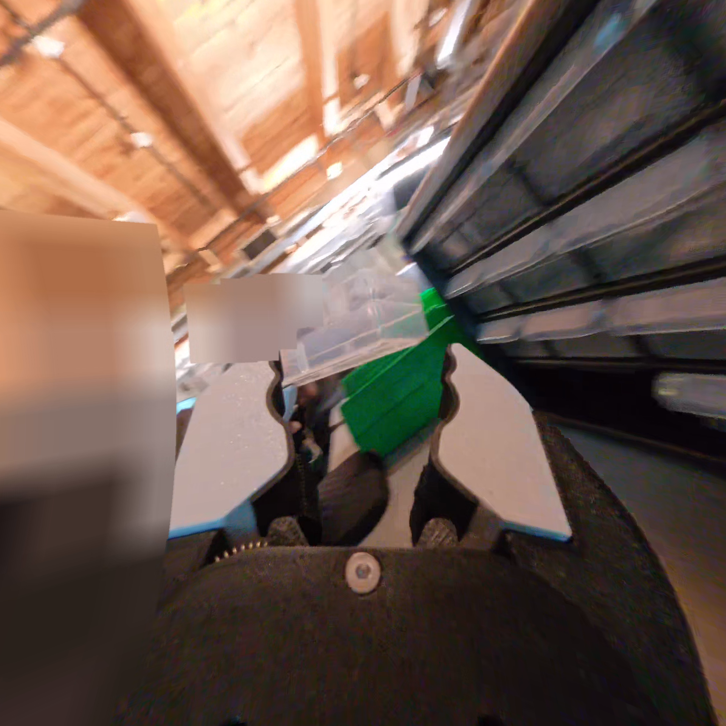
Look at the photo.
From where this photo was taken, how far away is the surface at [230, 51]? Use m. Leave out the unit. 2.696
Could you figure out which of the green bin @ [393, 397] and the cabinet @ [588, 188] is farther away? green bin
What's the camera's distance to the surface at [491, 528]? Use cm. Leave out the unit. 6.2
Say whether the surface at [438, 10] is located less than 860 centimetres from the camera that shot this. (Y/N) Y
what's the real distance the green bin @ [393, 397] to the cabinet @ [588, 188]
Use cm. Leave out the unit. 32.2
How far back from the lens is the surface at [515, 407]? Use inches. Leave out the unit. 3.6
